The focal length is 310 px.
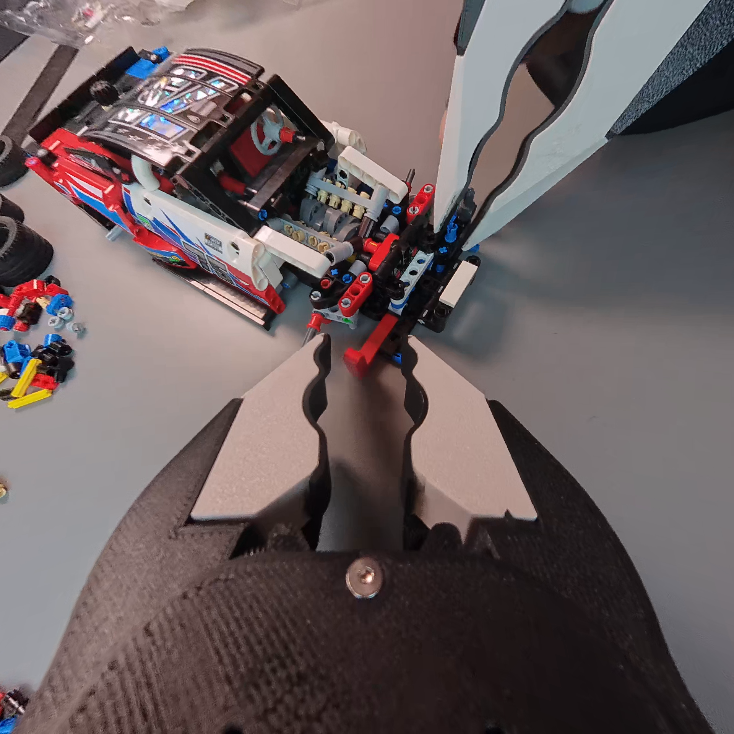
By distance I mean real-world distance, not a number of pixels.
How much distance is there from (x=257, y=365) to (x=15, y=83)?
1.389ft

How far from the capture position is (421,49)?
0.25m

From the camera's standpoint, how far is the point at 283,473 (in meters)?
0.07

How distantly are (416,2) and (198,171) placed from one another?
298mm

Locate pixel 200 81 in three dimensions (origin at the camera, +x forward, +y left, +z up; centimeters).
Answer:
(14.9, 8.1, 13.8)

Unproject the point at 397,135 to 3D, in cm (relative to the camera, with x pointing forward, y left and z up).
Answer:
(22.1, -2.2, 16.6)

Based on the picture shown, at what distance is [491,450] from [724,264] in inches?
7.55

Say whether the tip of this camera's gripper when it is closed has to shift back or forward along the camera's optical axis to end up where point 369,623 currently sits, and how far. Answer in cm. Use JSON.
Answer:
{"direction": "back", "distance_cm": 10.7}

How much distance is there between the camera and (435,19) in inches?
10.28

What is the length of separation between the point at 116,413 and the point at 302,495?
16.5cm

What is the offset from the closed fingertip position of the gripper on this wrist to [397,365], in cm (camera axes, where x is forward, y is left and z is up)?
(1.2, -1.6, -1.4)

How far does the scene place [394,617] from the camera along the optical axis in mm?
46

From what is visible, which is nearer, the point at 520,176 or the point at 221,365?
the point at 520,176

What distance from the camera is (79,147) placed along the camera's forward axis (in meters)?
0.17

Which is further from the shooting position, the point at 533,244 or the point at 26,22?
the point at 26,22

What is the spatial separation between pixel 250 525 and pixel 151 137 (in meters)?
0.17

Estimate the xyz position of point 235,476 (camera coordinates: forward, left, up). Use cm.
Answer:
(7.1, 3.0, -2.5)

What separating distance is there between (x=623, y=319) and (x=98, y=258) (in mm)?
329

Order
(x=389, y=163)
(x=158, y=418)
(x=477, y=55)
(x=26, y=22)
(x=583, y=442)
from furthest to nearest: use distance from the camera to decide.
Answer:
(x=26, y=22) > (x=389, y=163) > (x=158, y=418) > (x=583, y=442) > (x=477, y=55)

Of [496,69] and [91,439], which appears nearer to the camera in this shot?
[496,69]

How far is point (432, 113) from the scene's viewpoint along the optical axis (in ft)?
0.74

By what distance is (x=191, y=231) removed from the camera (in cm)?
15.5

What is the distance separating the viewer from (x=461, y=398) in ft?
0.31

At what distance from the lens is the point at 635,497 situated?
0.13 meters

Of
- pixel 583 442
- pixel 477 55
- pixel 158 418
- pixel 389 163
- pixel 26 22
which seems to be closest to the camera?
pixel 477 55

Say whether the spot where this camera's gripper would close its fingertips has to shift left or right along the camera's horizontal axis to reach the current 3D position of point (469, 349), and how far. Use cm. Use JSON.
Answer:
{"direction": "right", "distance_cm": 5.4}

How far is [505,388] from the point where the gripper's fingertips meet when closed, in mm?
74
